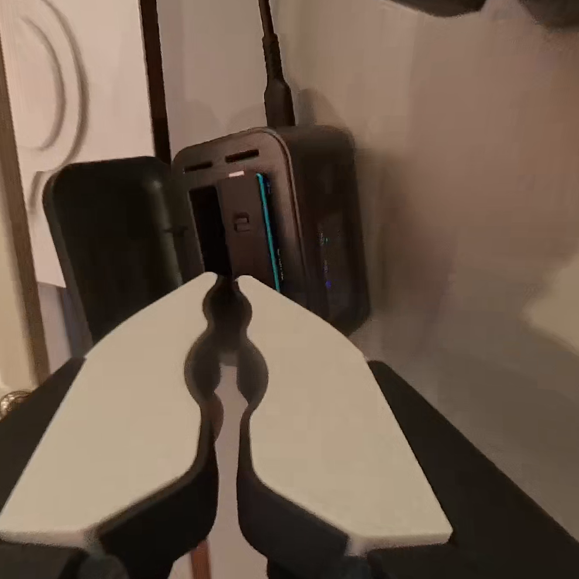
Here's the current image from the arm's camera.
- So is the surface at (61, 189) further from the camera than 8 cm, would you say?
- yes
- Which is nearer to us in this shot, the surface at (34, 149) or the surface at (421, 295)?
- the surface at (421, 295)
- what's the real distance the surface at (404, 350) to the surface at (61, 189)
Answer in centimeters.
- 13 cm
- Looking at this photo, is the surface at (443, 204) farther from the camera than the surface at (302, 555)?
- yes
- Checking: how far is the surface at (404, 350) from my camera right now in centimeters?
- 19 cm
- How far away does the surface at (79, 267) sit from the point where this was shot in centimeters?
- 14 cm
